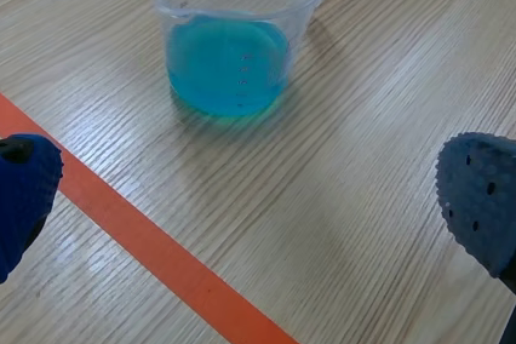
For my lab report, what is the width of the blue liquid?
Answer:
about 69 millimetres
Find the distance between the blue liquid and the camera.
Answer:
about 253 millimetres
